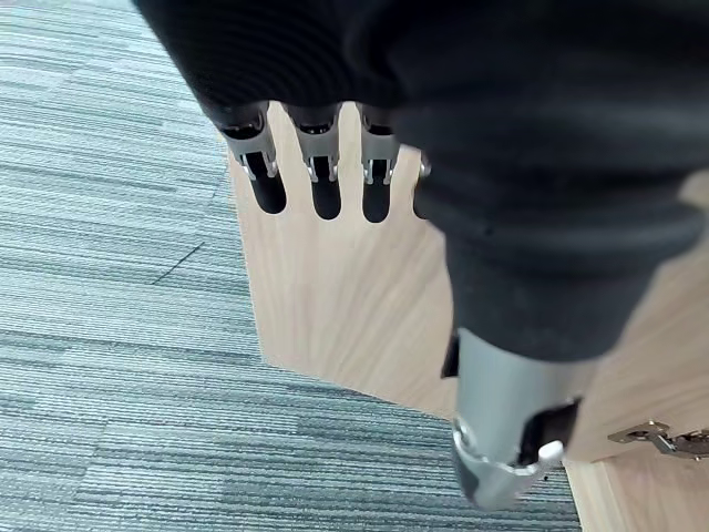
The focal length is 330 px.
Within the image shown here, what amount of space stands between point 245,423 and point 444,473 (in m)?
0.27

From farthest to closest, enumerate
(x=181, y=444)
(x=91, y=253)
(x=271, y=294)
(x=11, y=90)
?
1. (x=11, y=90)
2. (x=91, y=253)
3. (x=181, y=444)
4. (x=271, y=294)

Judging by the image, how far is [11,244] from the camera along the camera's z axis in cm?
54.0

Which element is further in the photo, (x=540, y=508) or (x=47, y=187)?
(x=47, y=187)

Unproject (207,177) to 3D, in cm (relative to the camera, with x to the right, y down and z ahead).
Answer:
(-33.8, -21.2, 72.3)

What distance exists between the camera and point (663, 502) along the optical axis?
397 millimetres

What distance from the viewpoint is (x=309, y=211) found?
21.8 centimetres

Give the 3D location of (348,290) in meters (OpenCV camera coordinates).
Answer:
(-0.014, 0.011, 0.275)

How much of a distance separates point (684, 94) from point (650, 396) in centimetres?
35.3

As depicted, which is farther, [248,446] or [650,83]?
[248,446]

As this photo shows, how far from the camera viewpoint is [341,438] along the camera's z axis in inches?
17.64

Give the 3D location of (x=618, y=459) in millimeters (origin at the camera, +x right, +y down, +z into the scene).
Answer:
(312, 225, 419)

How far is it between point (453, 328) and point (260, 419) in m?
0.45

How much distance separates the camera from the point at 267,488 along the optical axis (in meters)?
0.40

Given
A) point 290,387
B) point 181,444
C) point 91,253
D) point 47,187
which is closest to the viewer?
point 181,444

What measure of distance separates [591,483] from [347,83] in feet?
1.81

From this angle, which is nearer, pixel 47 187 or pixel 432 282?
pixel 432 282

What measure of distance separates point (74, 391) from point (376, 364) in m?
0.39

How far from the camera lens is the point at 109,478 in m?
0.38

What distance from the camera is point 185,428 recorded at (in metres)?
0.42

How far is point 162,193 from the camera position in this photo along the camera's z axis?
0.67 m

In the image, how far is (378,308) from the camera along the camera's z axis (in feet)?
0.93

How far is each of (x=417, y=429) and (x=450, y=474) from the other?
6.7 centimetres
